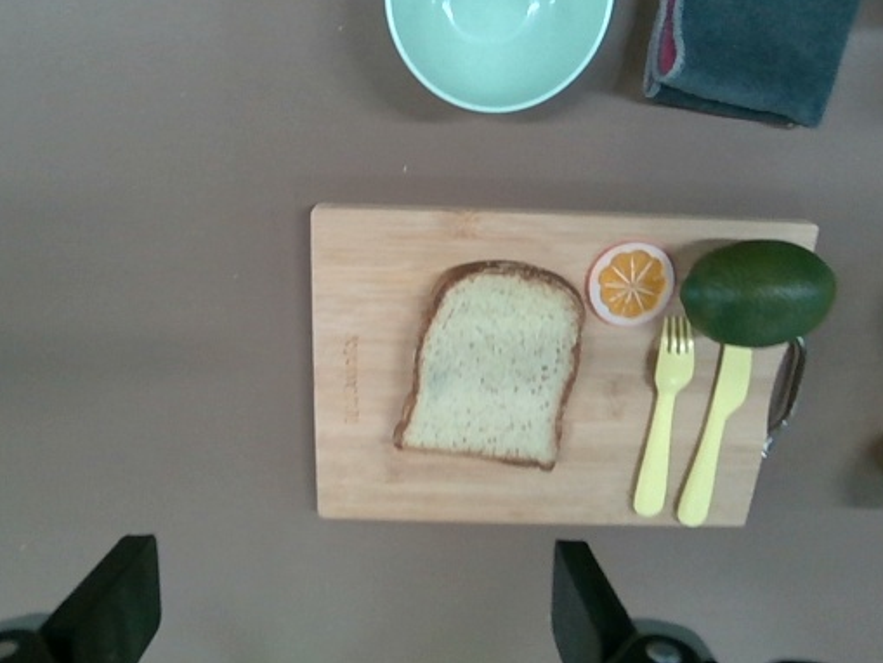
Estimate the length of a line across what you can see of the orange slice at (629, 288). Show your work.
Physical size ≈ 5.7 cm
Endpoints: (629, 242), (629, 325)
Apparent size = 325 - 242 = 83 px
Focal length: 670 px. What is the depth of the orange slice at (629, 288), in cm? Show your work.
Depth = focal length × physical size / apparent size = 670 × 5.7 / 83 = 46.0 cm
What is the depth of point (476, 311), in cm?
44.0
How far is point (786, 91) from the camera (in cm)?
38.8
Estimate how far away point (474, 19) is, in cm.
39.1
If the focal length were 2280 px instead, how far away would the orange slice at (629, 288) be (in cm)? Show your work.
Depth = focal length × physical size / apparent size = 2280 × 5.7 / 83 = 156.6 cm
